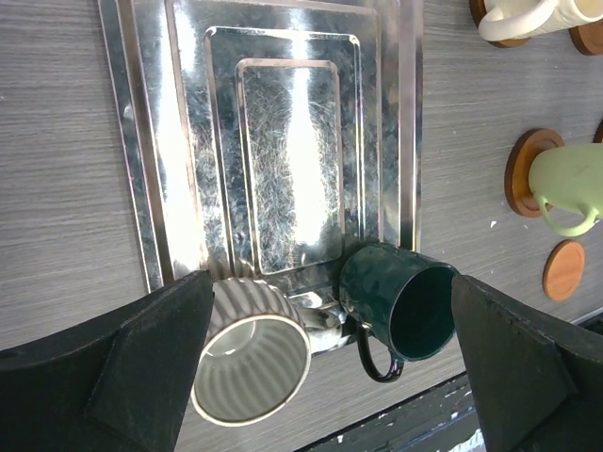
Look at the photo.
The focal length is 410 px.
Prompt: lateral delta fingertips to the green cup near <394, 282>
Response: 4.9 cm to the right

